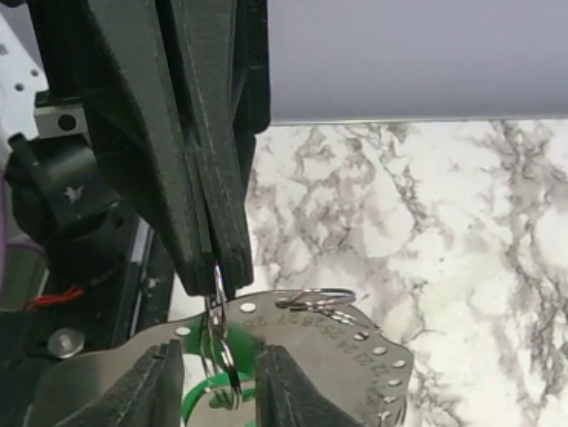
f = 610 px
Is the point at (379, 284) further back in the scene than the point at (493, 199)?
=> no
Which of these is closer to the viewer: the point at (140, 259) or the point at (225, 3)?
=> point at (225, 3)
Distance of the point at (113, 5) from the lens in cm?
=> 14.5
how about the point at (370, 282), is it farther than 30 cm from the camera
=> yes
What's the z-distance of the point at (285, 242) from the camera in cm?
=> 56.7
Not the pixel distance, the real one: how far is the point at (140, 259) from the point at (379, 284) in cm?
=> 21.8
